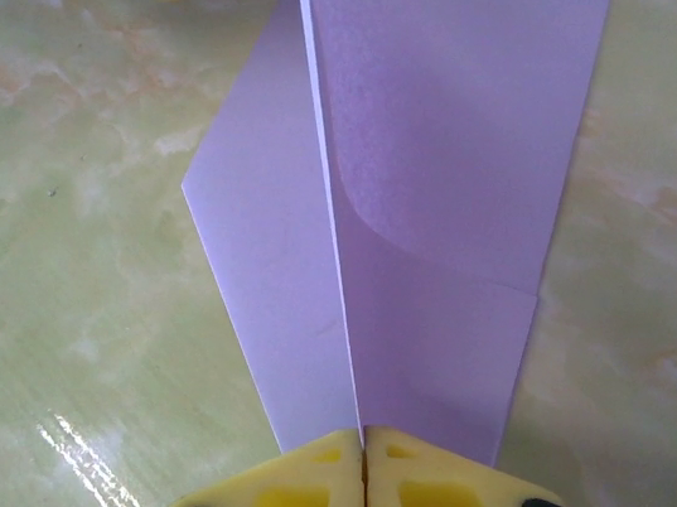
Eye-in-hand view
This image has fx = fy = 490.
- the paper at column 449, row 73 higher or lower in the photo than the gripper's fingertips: Higher.
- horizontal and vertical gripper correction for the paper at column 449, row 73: 25 millimetres to the right / 61 millimetres up.
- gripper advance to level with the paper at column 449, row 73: 79 millimetres.
